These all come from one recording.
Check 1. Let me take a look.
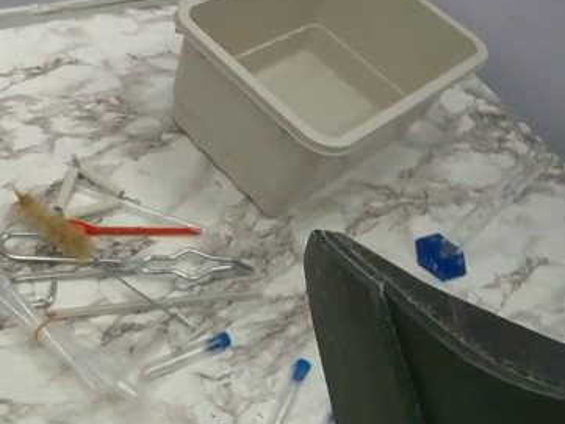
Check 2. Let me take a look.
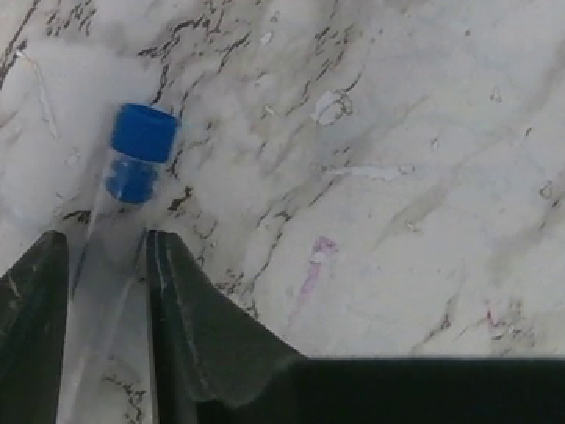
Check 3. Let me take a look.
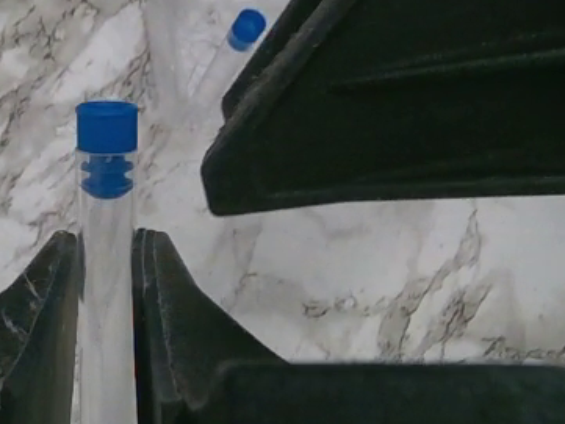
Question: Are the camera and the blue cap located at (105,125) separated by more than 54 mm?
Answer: Yes

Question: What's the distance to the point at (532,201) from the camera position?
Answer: 418 mm

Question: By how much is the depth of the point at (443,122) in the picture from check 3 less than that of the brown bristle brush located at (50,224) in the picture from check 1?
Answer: 448 mm

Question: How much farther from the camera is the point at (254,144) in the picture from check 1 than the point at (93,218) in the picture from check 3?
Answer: 507 mm

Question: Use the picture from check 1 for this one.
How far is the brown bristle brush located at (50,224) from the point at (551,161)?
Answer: 637 mm

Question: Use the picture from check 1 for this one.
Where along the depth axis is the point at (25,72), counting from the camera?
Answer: 706 mm

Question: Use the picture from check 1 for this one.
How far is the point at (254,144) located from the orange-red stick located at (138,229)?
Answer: 136 mm

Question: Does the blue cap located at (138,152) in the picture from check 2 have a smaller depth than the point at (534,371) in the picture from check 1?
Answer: No

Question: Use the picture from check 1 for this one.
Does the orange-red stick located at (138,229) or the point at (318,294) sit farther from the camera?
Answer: The orange-red stick located at (138,229)

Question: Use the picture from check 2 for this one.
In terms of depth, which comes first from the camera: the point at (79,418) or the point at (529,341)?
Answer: The point at (79,418)

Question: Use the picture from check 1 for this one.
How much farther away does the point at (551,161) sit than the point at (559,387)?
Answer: 849 mm

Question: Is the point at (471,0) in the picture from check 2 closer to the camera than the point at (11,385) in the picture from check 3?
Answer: No

